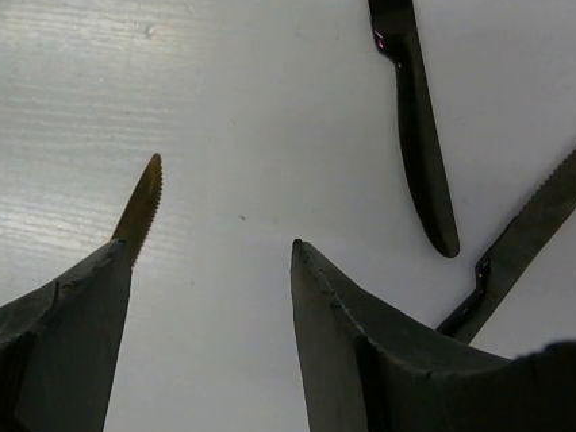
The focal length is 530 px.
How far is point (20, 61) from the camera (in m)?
0.257
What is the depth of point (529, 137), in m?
0.243
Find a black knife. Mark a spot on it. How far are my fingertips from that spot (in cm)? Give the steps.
Where the fingertips would meet: pixel (208, 254), depth ≈ 14.9 cm
Black knife: pixel (569, 184), depth ≈ 24.3 cm
Ahead = object depth − fingertip depth = 24.3 − 14.9 = 9.4 cm
Right of the fingertips ≈ 16.4 cm
Down from the fingertips ≈ -2.1 cm
Straight-line distance = √(ahead² + right² + down²) = √(9.4² + 16.4² + (-2.1)²) = 19.0 cm
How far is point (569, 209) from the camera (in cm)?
24.4
